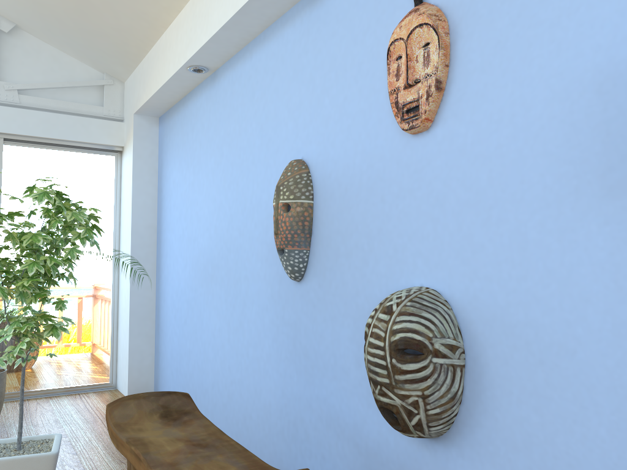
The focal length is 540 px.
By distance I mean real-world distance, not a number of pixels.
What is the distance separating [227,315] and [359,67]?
1.61 m

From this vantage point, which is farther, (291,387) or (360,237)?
(291,387)

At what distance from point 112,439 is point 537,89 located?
174 centimetres

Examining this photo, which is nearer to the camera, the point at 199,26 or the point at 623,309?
the point at 623,309

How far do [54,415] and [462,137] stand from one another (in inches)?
132

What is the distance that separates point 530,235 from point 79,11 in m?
3.50

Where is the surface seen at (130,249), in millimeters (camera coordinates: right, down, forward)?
(-1426, 117, 4221)

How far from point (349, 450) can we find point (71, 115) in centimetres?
363

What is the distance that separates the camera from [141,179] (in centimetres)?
427

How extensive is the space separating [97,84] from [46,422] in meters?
2.63

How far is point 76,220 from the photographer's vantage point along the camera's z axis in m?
2.51

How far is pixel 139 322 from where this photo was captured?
4215 millimetres

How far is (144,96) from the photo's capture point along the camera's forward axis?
3999 mm

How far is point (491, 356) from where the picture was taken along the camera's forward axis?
1.47m

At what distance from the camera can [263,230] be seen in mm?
2690

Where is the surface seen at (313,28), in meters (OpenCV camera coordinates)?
(0.00, -0.89, 2.34)

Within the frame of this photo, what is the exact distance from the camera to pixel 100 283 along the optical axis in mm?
4476

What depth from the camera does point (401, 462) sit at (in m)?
1.77

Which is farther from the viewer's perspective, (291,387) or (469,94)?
(291,387)

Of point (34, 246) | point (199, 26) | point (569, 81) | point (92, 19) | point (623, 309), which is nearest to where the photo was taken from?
point (623, 309)

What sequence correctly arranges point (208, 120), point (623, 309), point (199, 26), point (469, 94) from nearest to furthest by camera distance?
point (623, 309) → point (469, 94) → point (199, 26) → point (208, 120)

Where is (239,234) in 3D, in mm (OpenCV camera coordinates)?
(-403, -5, 2943)

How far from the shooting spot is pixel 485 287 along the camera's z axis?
4.92ft
